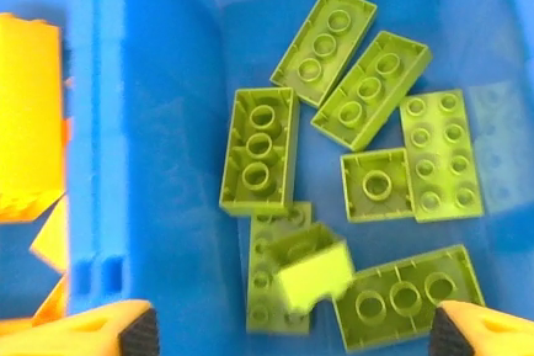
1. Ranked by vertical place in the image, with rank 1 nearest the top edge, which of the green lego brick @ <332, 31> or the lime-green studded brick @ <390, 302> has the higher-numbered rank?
The lime-green studded brick
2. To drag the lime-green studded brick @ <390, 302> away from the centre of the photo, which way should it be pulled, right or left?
Right
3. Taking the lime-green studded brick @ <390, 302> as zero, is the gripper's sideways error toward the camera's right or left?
Left
